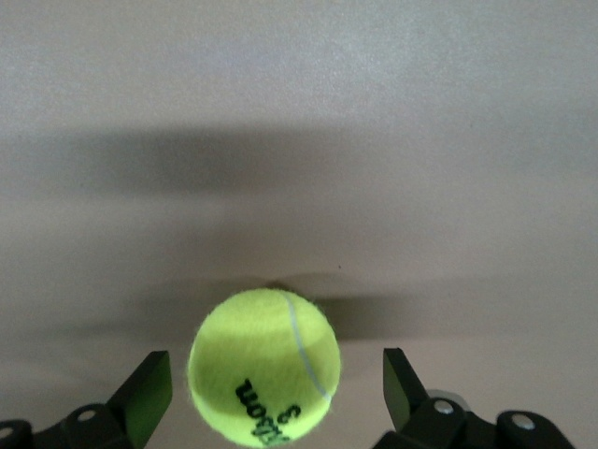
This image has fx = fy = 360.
Operator: Give me the depth of the ball near 264,366. I need it in millimeters.
Robot: 140 mm
Operator: Does the spot at 333,402 lie farther from the camera than the spot at 220,325?
Robot: yes
Operator: Seen from the camera, which is farther off, the spot at 216,28 or the spot at 171,244?
Robot: the spot at 171,244
Operator: How far off is the ball near 264,366 from the spot at 102,36 in millimeters?
Robot: 152 mm
Operator: what depth is the spot at 102,36 at
I need it in millimeters.
Robot: 151 mm
Operator: How far off is the spot at 124,282 from whoever took this picture in millimeters?
Robot: 184 mm
